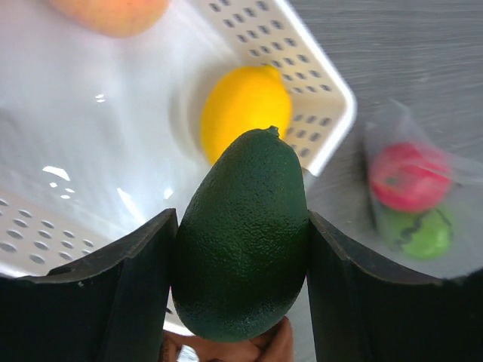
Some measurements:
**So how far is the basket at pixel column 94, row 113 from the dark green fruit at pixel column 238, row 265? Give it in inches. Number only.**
6.7

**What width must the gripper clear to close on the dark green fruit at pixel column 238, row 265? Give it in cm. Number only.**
5.3

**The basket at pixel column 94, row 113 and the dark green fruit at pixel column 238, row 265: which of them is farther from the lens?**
basket

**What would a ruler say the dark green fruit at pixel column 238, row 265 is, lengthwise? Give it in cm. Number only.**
8.5

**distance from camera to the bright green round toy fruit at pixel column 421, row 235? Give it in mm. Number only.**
341

